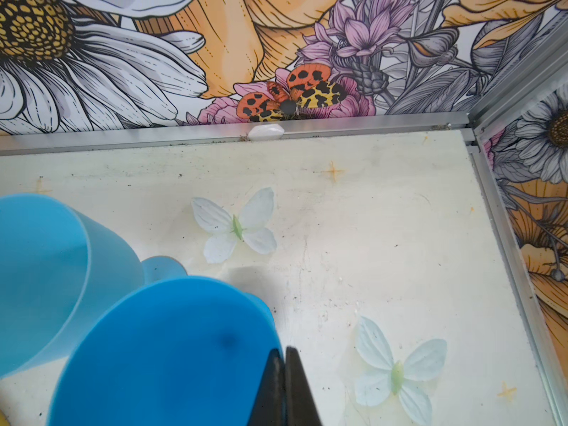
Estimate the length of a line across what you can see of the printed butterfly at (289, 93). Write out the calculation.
Real size ≈ 13.0 cm
Opposite edges: (236, 110), (329, 81)
Apparent size = √((329 - 236)² + (110 - 81)²) = 97 px
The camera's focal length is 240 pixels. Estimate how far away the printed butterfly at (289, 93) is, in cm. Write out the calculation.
Depth = focal length · real size / apparent size = 240 · 13.0 / 97 = 32.2 cm
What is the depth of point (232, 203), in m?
0.30
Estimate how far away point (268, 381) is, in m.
0.07
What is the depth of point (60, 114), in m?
0.31
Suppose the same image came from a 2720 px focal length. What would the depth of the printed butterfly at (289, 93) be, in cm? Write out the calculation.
Depth = focal length · real size / apparent size = 2720 · 13.0 / 97 = 364.5 cm
